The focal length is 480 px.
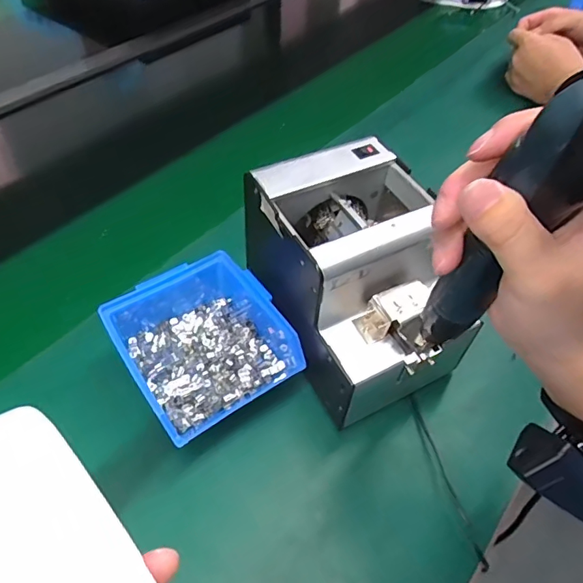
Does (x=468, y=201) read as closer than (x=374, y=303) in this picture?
Yes

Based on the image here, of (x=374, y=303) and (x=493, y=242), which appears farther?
(x=374, y=303)

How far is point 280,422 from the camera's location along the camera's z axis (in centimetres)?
41.5

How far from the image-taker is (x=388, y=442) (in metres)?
0.40

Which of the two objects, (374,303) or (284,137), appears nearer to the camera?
(374,303)

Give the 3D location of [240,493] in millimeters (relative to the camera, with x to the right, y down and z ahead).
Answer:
(-40, 156, 373)

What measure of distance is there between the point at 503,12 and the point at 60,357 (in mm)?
1183

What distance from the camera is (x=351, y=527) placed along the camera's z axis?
36.1cm

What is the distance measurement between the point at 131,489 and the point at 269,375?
13.7 cm

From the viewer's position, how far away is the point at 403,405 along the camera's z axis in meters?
0.42

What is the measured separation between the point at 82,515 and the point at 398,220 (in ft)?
0.89

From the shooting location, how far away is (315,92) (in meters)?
0.70

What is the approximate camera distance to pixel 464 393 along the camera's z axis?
1.445 ft

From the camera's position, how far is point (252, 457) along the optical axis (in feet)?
1.29

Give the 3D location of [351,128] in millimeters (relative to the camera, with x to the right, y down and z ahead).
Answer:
(90, -241, 715)

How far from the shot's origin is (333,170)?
0.40m

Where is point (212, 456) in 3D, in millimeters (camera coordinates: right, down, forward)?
(-64, 134, 390)

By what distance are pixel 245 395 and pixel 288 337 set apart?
0.193ft

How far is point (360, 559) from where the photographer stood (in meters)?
0.35

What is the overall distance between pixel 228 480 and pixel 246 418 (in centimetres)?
5.5

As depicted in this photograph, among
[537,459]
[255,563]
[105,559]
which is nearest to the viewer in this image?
[105,559]

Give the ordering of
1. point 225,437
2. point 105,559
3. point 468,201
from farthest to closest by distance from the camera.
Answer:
point 225,437 → point 468,201 → point 105,559

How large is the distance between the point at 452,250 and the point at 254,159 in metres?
0.52
